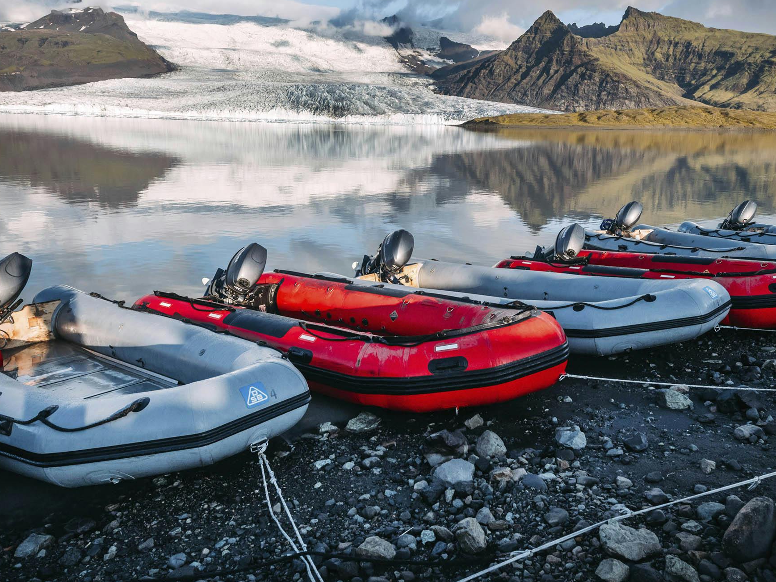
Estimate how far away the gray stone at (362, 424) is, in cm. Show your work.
Opposite edges: (344, 427), (380, 420)
True size ~ 27.7 cm
Size in pixels = sqrt((380 - 344)**2 + (427 - 420)**2) = 37 px
Focal length ~ 600 px
Depth = focal length * true size / size in pixels = 600 * 27.7 / 37 = 449.2 cm
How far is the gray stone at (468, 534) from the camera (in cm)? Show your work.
Opposite edges: (463, 518), (478, 553)
True size ~ 19.3 cm
Size in pixels = sqrt((478 - 463)**2 + (553 - 518)**2) = 38 px
Depth = focal length * true size / size in pixels = 600 * 19.3 / 38 = 304.7 cm
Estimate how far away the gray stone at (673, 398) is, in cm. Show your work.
Opposite edges: (658, 394), (692, 404)
True size ~ 28.6 cm
Size in pixels = sqrt((692 - 658)**2 + (404 - 394)**2) = 35 px
Depth = focal length * true size / size in pixels = 600 * 28.6 / 35 = 490.3 cm
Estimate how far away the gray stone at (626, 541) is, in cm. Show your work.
Opposite edges: (599, 535), (662, 549)
True size ~ 32.1 cm
Size in pixels = sqrt((662 - 599)**2 + (549 - 535)**2) = 65 px
Depth = focal length * true size / size in pixels = 600 * 32.1 / 65 = 296.3 cm
